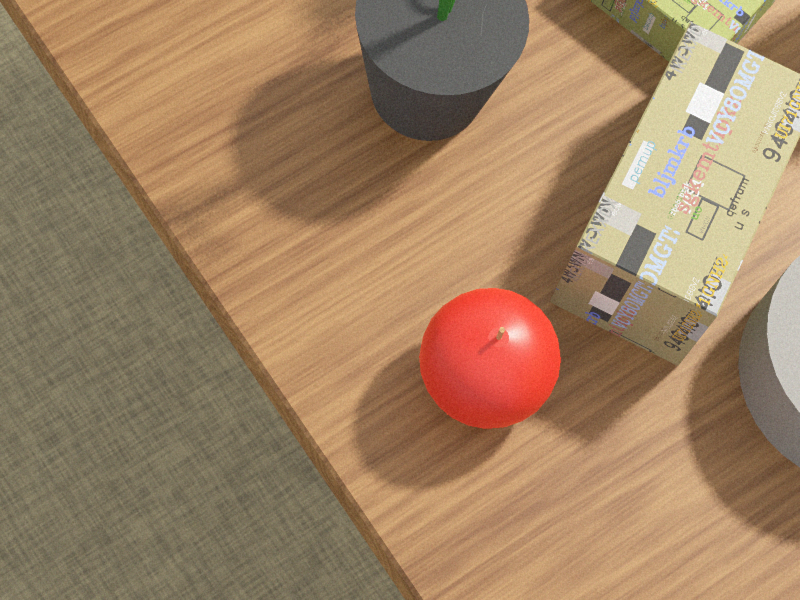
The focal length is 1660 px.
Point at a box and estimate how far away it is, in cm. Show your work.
Location: (685, 197)
Endpoints: (619, 336), (759, 55)
Span in the image = √((759 − 619)² + (336 − 55)²) = 314 px
Actual span ≈ 14.8 cm
Depth = focal length × actual span ÷ span in the image = 1660 × 14.8 ÷ 314 = 78.2 cm
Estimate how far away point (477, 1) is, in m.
0.778
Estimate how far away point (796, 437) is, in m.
0.767
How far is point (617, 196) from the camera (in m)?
0.750
